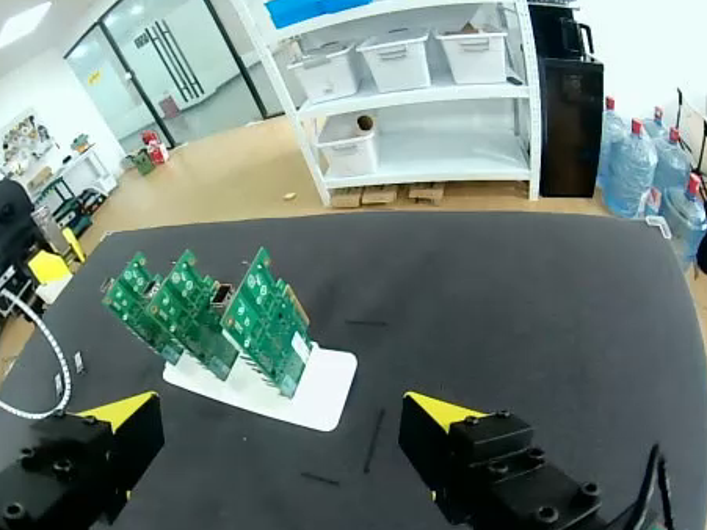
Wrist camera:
<question>Which is the more distant of the surface at (256, 438) and the surface at (213, 50)?</question>
<answer>surface at (213, 50)</answer>
<question>which is deeper the surface at (561, 347) or the surface at (419, 425)</question>
<answer>surface at (561, 347)</answer>
<question>Can you tell how far the surface at (121, 289) is from the camera? (Unit: millimetres)</question>
<answer>249</answer>
<question>What's the camera's distance to the surface at (145, 408)? (Unit: millimetres)</question>
<answer>77</answer>
<question>How far off is the surface at (397, 397) from whoever took this picture? (Unit: millimetres)</question>
<answer>271</answer>
